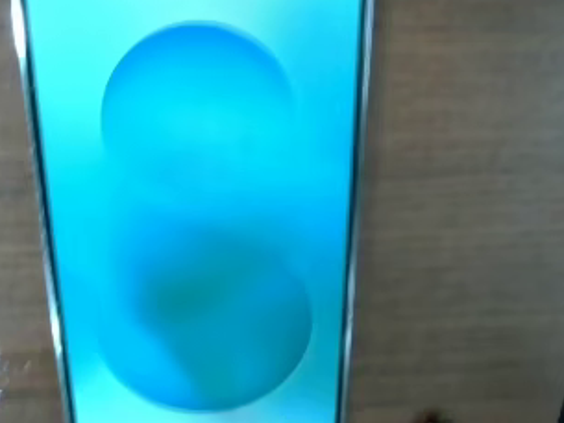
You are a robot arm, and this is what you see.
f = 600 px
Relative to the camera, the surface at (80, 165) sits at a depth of five inches.
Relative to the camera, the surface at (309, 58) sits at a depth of five inches.
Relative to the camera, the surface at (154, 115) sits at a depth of five inches.
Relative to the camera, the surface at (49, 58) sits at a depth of five inches.
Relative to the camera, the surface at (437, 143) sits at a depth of six inches.
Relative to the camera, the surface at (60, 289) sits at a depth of six inches.
